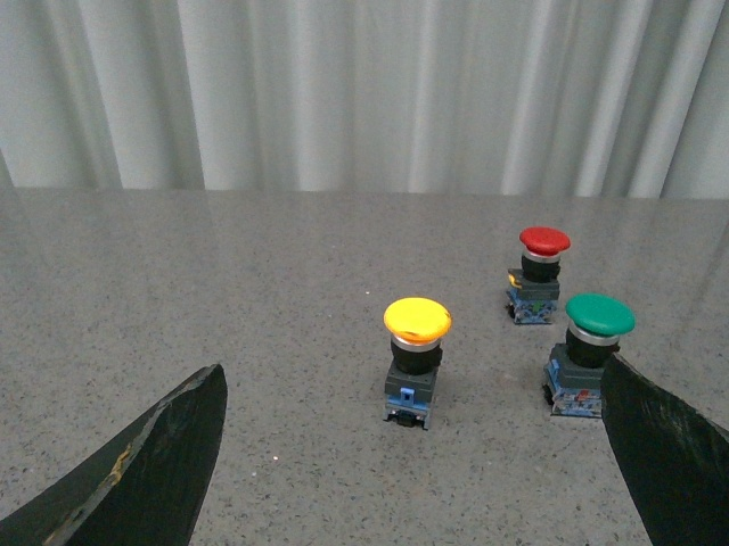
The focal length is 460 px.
- If you listed the objects in the order a Hebrew reader scans a line, which comes first, the yellow cap near [418, 321] or the green button near [598, 313]? Return JSON.
- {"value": "the green button"}
- To back away from the red cap near [545, 241], should the gripper move toward the left or right side of the image? Return JSON.
- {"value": "left"}
- When the yellow cap near [418, 321] is spotted after the green button near [598, 313] during a straight side-to-side glance across the photo, toward which side, right or left, is the glance moving? Return JSON.
- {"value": "left"}
